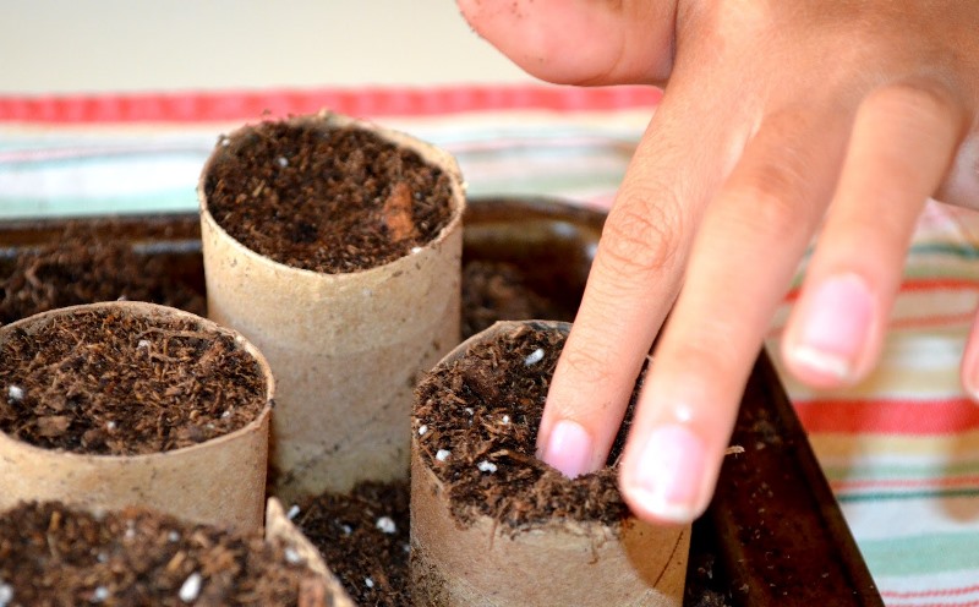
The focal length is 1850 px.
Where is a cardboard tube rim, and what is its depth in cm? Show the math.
Pixel: (383, 134)
Endpoints: (200, 204), (461, 175)
Span in pixels = sqrt((461 - 200)^2 + (204 - 175)^2) = 263 px
Physical span: about 4.4 cm
Distance = focal length * physical span / span in pixels = 1850 * 4.4 / 263 = 31.0 cm
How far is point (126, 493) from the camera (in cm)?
24.2
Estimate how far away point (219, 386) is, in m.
0.26
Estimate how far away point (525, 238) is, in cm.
35.4
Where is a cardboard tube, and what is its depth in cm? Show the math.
Pixel: (342, 340)
Endpoints: (334, 491), (349, 120)
Span in pixels = sqrt((349 - 334)^2 + (491 - 120)^2) = 371 px
Physical span: about 5.8 cm
Distance = focal length * physical span / span in pixels = 1850 * 5.8 / 371 = 28.9 cm
